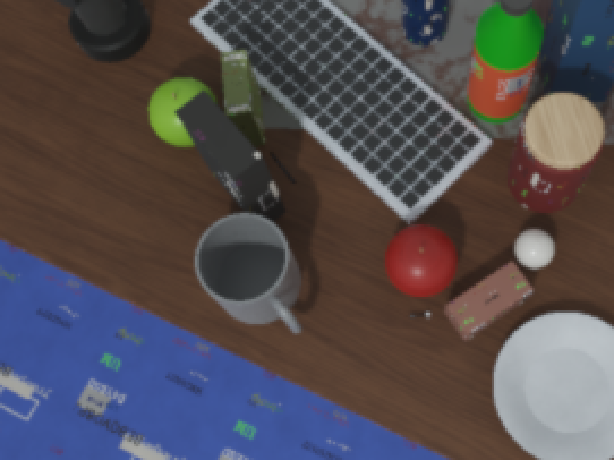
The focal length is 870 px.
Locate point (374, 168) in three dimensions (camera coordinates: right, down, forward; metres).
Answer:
(0.074, -0.066, 0.937)

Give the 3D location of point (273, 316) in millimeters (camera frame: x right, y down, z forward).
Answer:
(-34, 89, 900)

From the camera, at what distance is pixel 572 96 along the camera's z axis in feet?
2.637

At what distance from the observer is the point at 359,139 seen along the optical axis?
3.116 ft

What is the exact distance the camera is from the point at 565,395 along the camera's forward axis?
856mm

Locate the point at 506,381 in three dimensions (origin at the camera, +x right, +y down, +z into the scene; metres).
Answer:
(0.199, 0.152, 0.856)

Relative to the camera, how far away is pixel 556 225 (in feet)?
2.994

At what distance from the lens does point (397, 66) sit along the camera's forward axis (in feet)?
3.195

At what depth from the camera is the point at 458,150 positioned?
93.2 cm

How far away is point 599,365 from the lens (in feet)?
2.822

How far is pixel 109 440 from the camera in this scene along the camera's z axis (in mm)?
1839

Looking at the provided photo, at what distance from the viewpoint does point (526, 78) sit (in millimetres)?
866
